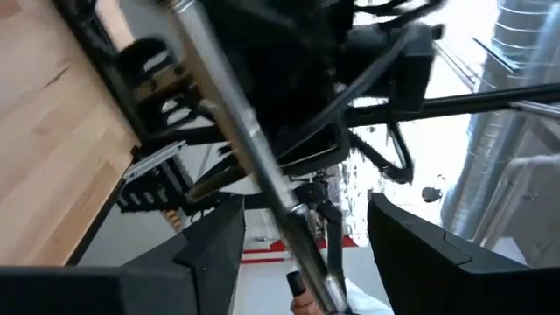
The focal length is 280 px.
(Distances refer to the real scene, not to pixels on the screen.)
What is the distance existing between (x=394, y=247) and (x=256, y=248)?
167.10 inches

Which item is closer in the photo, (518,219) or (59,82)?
(59,82)

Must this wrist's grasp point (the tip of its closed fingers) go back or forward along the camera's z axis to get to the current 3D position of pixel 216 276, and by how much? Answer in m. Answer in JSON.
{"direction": "back", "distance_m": 0.038}

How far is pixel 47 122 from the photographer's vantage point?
451 millimetres

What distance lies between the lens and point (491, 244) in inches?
96.91

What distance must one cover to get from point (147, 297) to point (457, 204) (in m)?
3.521

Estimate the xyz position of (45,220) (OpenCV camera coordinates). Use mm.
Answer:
(-363, 94, 431)

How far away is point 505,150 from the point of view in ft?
8.039

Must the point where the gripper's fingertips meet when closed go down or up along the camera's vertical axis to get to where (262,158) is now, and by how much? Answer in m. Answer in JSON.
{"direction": "up", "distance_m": 0.020}

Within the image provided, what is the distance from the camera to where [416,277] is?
0.073 meters

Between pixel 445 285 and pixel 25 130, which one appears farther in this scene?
pixel 25 130

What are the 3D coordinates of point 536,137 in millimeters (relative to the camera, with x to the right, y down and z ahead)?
(2014, -175, 2215)

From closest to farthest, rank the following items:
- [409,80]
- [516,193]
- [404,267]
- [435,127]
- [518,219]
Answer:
1. [404,267]
2. [409,80]
3. [516,193]
4. [518,219]
5. [435,127]

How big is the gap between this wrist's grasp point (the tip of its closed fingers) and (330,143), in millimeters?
80

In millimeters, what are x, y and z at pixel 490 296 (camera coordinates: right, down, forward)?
(38, 25, 50)

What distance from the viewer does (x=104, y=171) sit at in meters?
0.558

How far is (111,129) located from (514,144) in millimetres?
2976

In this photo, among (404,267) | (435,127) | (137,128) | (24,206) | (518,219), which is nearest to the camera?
(404,267)

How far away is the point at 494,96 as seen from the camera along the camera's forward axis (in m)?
0.570

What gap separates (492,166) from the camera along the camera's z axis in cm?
256.2

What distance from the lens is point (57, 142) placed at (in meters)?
0.463

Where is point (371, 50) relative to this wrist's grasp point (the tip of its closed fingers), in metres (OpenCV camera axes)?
(0.054, -0.098, 0.094)

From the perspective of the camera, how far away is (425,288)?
0.069 metres

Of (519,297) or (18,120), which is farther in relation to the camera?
(18,120)

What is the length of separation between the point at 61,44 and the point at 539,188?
2777mm

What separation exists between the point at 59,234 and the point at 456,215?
3.466 metres

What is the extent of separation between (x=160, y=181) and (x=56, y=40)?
38.9cm
